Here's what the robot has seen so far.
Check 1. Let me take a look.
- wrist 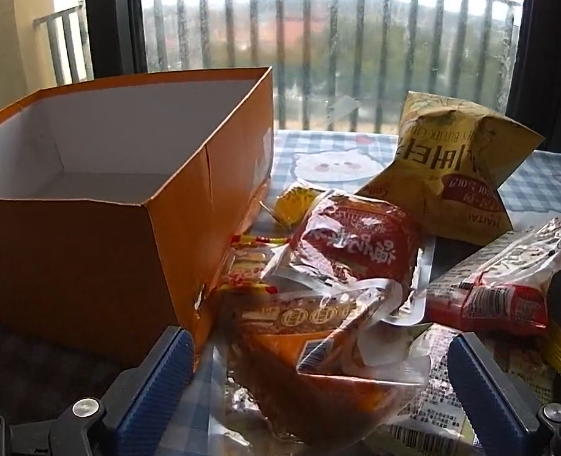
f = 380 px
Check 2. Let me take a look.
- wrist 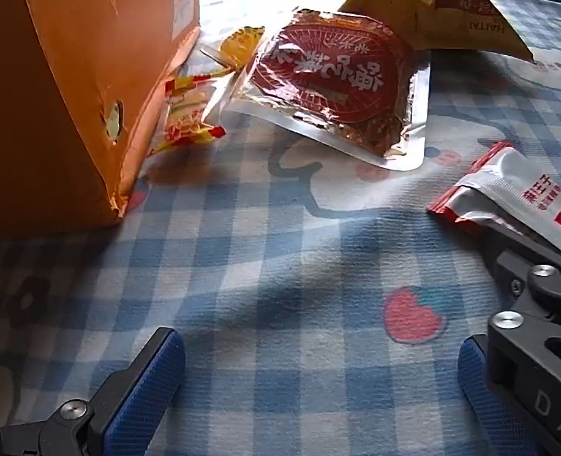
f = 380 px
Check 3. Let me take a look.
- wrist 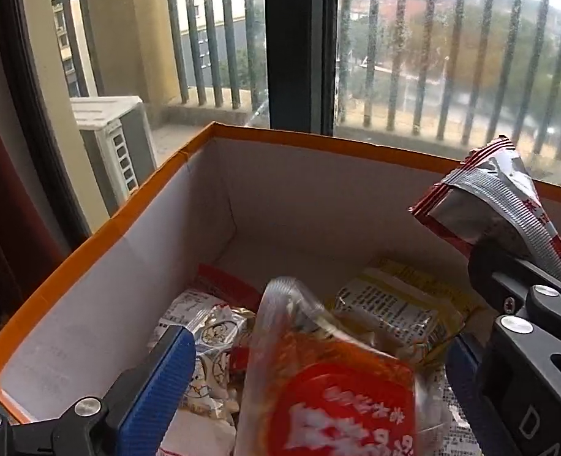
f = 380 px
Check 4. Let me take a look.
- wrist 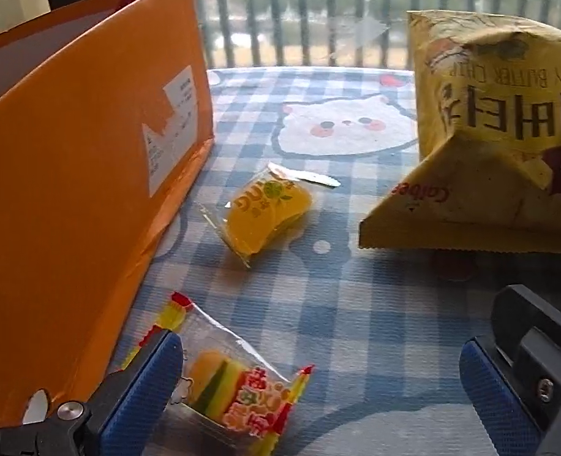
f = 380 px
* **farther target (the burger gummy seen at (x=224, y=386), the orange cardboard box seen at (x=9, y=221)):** The burger gummy.
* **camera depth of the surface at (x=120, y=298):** 15.9cm.
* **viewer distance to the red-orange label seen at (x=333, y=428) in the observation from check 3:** 14.4cm.
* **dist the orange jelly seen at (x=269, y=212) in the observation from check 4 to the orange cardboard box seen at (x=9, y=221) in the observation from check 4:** 11.9cm.
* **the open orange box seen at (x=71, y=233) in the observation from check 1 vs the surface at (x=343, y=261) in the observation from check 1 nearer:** The open orange box seen at (x=71, y=233) in the observation from check 1.
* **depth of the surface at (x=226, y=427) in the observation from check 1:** 17.1cm.
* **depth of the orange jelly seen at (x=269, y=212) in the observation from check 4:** 18.2cm.
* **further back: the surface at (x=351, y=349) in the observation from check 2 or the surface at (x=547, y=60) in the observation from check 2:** The surface at (x=547, y=60) in the observation from check 2.
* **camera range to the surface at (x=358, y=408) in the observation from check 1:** 15.2cm.
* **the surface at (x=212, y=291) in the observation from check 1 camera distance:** 21.3cm.
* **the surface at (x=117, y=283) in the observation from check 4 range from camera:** 15.7cm.
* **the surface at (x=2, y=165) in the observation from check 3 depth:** 82.1cm.
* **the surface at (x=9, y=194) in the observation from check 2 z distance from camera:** 13.3cm.
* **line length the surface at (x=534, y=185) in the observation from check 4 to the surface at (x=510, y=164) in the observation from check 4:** 1.4cm.
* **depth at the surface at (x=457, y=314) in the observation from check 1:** 18.7cm.
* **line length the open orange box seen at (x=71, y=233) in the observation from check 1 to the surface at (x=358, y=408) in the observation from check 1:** 14.3cm.
